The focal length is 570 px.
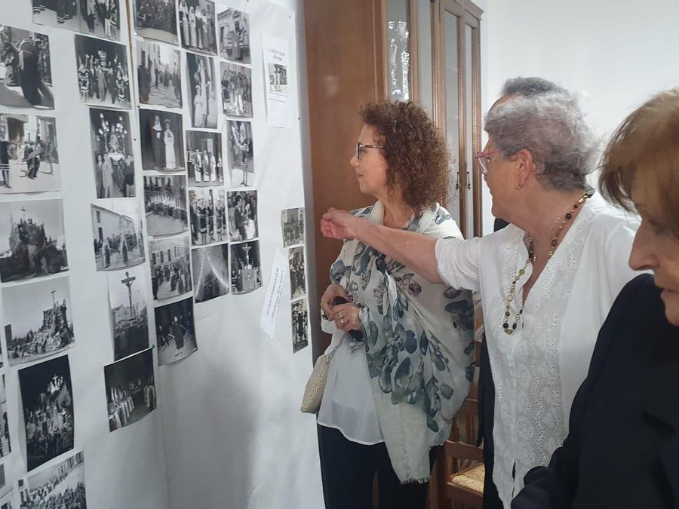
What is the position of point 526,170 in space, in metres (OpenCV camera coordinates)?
(0.37, -0.17, 1.12)

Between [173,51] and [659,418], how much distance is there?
1179mm

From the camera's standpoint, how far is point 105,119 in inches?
44.5

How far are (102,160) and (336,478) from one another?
3.14 feet

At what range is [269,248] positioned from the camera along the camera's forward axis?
168cm

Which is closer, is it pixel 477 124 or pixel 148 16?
pixel 148 16

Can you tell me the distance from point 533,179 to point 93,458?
103cm

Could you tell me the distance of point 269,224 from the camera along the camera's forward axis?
1672 mm

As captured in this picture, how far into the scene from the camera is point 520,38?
12.3 ft

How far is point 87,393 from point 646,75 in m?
3.55

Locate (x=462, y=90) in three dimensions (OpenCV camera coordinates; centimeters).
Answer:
(60, -79, 276)

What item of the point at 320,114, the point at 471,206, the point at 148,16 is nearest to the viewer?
the point at 148,16

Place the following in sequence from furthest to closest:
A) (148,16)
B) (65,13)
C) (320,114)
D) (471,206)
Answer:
1. (471,206)
2. (320,114)
3. (148,16)
4. (65,13)

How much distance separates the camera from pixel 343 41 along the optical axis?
1.81 meters

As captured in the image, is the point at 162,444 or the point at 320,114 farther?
the point at 320,114

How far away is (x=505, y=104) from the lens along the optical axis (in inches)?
45.9

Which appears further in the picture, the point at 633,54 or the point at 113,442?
the point at 633,54

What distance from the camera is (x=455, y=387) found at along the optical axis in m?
1.46

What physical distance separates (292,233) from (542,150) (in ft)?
2.88

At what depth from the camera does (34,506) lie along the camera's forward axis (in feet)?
3.40

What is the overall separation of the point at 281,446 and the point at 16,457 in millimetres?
916

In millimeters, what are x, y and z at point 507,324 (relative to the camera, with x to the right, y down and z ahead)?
(337, 141, 1139)

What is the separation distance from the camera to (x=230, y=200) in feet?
4.92
